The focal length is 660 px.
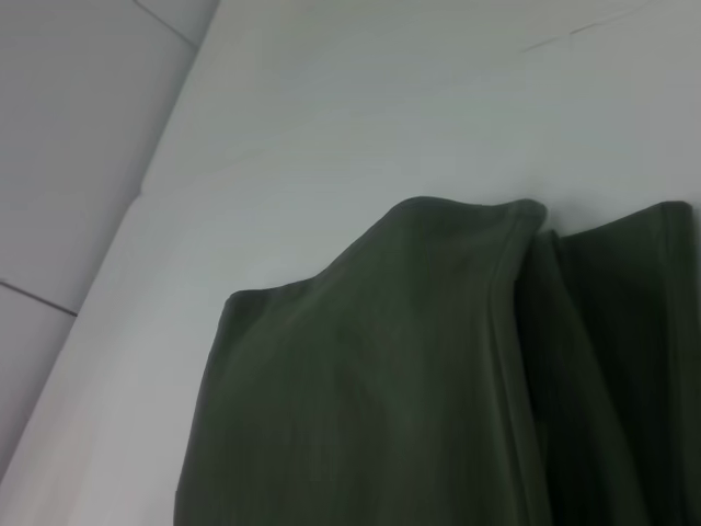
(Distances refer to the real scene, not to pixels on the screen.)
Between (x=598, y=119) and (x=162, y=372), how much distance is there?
1.260 feet

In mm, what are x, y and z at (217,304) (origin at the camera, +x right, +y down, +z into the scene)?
(-110, 30, 526)

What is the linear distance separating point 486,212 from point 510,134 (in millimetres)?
58

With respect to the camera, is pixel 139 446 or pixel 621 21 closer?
pixel 621 21

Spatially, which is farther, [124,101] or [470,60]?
[124,101]

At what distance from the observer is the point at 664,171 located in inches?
11.10

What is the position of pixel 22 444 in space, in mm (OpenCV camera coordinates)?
(-351, 187, 705)

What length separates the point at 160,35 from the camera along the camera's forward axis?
2.918 feet

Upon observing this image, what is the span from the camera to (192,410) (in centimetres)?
47.7

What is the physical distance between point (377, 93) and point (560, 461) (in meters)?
0.329

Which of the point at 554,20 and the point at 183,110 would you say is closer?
the point at 554,20

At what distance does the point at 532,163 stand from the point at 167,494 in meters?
0.319

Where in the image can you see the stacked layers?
(527, 329)

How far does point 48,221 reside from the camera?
786mm

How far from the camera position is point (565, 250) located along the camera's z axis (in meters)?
0.290

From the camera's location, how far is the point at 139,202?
0.789 metres

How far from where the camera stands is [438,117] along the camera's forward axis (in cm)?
42.0

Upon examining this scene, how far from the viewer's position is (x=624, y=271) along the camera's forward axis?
0.871ft
